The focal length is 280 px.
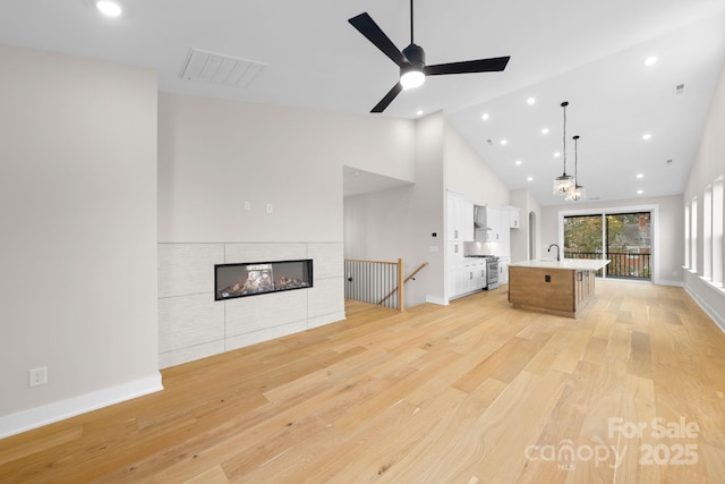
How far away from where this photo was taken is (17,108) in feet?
6.92

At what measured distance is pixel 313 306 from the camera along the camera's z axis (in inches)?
165

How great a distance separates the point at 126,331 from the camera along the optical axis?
2.48m

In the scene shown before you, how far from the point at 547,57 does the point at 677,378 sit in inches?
149

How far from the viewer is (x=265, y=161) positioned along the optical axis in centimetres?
371

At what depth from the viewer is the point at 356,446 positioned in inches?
71.0

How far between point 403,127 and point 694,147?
6.10 metres

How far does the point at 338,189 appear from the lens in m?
4.46

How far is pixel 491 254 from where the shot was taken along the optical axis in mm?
8070

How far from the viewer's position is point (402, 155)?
18.7 feet

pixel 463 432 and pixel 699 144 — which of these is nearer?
pixel 463 432

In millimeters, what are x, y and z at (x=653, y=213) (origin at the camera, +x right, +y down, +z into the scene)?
(8643, -842, 8430)

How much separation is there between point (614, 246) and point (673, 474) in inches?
399

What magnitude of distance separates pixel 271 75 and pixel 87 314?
9.22ft

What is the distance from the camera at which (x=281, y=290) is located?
3844mm

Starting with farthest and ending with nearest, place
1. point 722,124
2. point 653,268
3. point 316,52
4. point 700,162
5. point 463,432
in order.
point 653,268 > point 700,162 > point 722,124 > point 316,52 > point 463,432

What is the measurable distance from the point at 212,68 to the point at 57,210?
179cm

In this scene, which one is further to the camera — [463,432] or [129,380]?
[129,380]

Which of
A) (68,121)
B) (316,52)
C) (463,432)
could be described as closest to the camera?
(463,432)

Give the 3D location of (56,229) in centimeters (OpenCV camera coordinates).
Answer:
(-238, -10, 221)

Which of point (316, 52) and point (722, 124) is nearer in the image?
point (316, 52)

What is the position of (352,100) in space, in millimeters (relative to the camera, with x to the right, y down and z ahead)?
(-136, -2007, 4016)

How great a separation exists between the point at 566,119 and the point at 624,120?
1010mm
